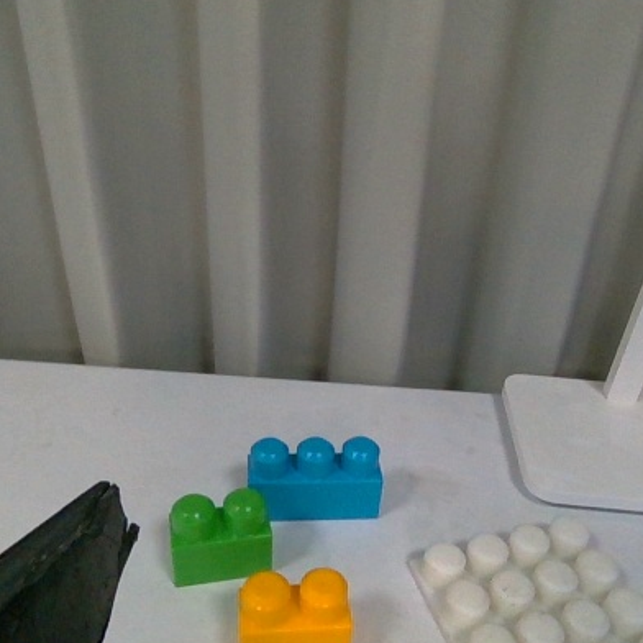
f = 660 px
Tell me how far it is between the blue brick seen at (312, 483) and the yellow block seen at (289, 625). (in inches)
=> 4.8 in.
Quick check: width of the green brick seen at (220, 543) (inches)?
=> 2.5 in.
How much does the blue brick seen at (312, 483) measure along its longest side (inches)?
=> 3.8 in.
